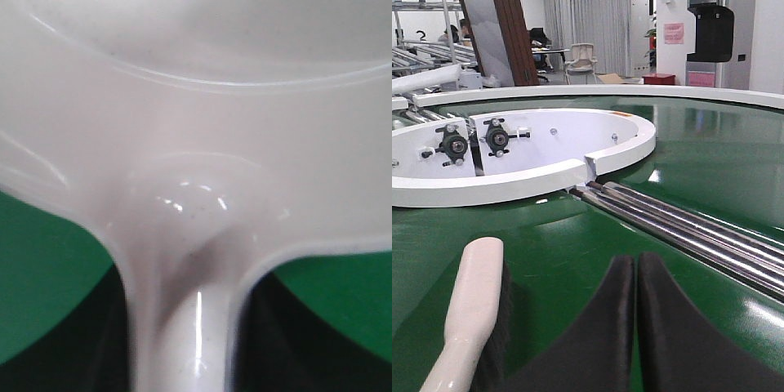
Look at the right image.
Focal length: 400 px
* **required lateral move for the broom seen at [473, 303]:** left
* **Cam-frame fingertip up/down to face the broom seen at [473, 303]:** down
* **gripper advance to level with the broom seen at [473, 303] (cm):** 16
